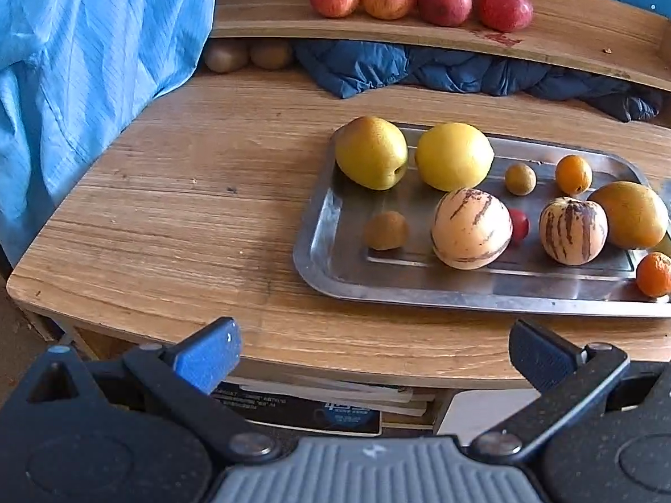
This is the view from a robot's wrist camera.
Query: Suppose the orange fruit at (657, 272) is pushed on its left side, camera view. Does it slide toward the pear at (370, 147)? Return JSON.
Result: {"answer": "no"}
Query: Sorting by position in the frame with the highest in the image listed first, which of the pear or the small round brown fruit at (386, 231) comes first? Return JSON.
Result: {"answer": "the pear"}
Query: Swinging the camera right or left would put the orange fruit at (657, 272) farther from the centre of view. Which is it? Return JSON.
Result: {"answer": "left"}
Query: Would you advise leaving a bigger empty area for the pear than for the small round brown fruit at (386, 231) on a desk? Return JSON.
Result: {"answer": "yes"}
